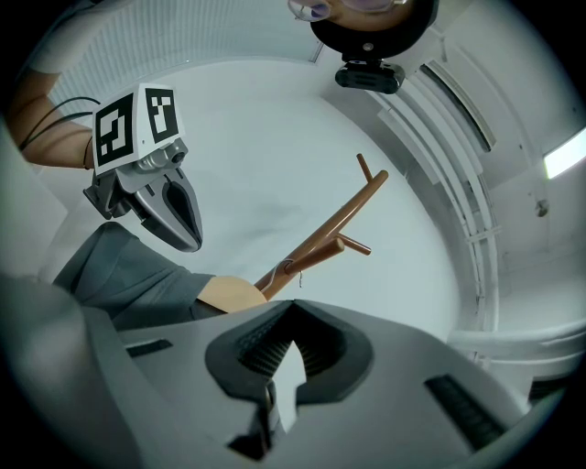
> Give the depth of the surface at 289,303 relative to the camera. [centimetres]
About 9.5cm
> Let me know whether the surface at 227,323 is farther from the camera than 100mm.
No
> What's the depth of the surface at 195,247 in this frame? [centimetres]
About 13.5cm
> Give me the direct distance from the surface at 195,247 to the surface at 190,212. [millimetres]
About 43mm
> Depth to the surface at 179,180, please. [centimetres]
About 13.5cm
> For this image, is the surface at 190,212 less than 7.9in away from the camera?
Yes
